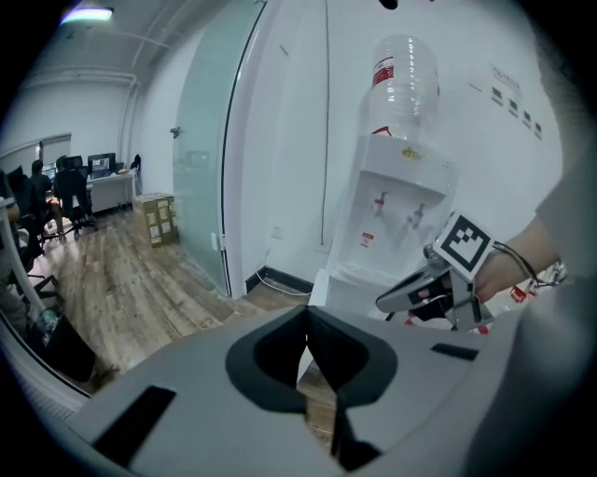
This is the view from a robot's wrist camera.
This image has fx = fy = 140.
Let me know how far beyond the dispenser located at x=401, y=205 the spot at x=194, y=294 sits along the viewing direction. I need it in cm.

36.7 cm

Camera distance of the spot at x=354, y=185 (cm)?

35.9 cm

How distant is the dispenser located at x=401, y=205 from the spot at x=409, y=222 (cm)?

5.4 cm

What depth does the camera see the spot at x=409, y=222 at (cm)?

34.7 cm

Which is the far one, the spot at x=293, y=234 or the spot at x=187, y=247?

the spot at x=187, y=247

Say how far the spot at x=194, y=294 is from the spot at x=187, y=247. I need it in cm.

52.9 cm

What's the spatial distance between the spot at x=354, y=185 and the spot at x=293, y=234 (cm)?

49.4 cm

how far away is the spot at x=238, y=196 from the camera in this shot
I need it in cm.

57.8 cm

